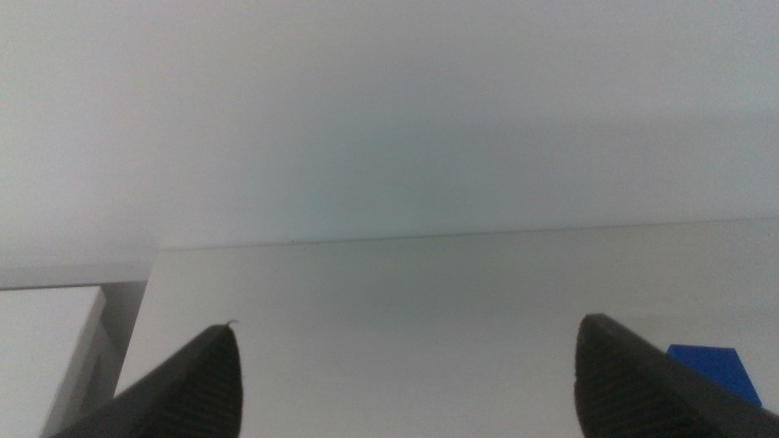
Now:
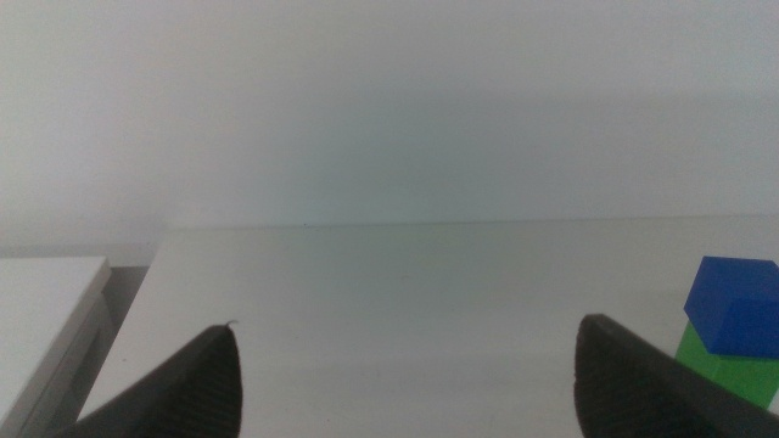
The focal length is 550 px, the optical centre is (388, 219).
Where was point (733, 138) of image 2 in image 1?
[720, 155]
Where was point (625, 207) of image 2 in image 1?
[609, 219]
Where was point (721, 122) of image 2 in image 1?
[710, 142]
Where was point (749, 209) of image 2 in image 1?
[730, 217]
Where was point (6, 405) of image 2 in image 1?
out of view
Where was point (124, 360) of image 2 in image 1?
hidden
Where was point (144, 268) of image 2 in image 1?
[140, 287]
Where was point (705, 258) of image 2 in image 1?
[674, 349]
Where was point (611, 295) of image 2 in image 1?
hidden
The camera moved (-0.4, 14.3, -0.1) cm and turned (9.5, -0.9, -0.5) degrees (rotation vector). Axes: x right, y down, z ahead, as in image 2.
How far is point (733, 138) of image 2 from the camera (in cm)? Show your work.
Match in image 1: (720, 155)
Lens distortion: small
Corrected for the turn = (720, 155) rotated by (-9.5, 0.9, 0.5) degrees = (730, 249)
Parallax in y = 249 - 138 = 111 px
Pixels from centre = 249 - 219 = 30 px
Depth = (focal length * move down - pixels from centre * move ahead) / parallax = (550 * 14.3 - 30 * (-0.1)) / 111 = (7865 - (-3)) / 111 = 7868 / 111 = 70.9 cm
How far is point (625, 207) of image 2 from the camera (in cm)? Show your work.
Match in image 1: (609, 219)
Lens distortion: small
Corrected for the turn = (609, 219) rotated by (-9.5, 0.9, 0.5) degrees = (622, 313)
Parallax in y = 313 - 207 = 106 px
Pixels from centre = 313 - 219 = 94 px
Depth = (focal length * move down - pixels from centre * move ahead) / parallax = (550 * 14.3 - 94 * (-0.1)) / 106 = (7865 - (-9.4)) / 106 = 7874.4 / 106 = 74.3 cm
